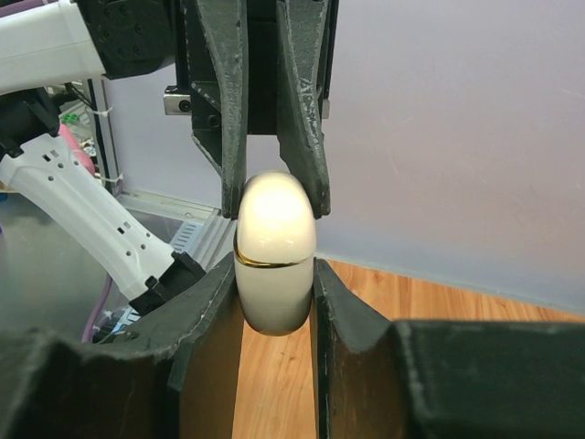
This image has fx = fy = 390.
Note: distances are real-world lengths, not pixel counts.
From the spot at pixel column 526, row 256 to the spot at pixel column 26, row 129 it is 0.781 m.
The depth of the spot at pixel column 426, row 218 is 0.703 m.
The camera sees the spot at pixel column 526, row 171 at a depth of 0.618 m.
The estimated distance from the spot at pixel column 286, row 251 to the spot at pixel column 426, row 218 is 0.648 m.
